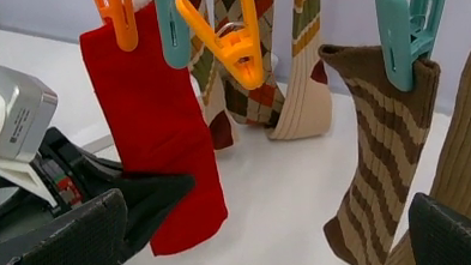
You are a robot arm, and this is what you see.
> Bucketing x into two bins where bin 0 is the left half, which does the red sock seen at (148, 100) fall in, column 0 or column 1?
column 0
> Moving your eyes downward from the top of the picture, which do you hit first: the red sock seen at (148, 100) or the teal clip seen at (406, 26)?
the teal clip
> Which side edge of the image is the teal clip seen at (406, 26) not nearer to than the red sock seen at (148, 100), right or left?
left
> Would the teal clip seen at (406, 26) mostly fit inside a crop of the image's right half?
yes
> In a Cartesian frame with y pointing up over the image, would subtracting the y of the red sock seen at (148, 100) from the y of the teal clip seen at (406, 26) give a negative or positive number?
positive
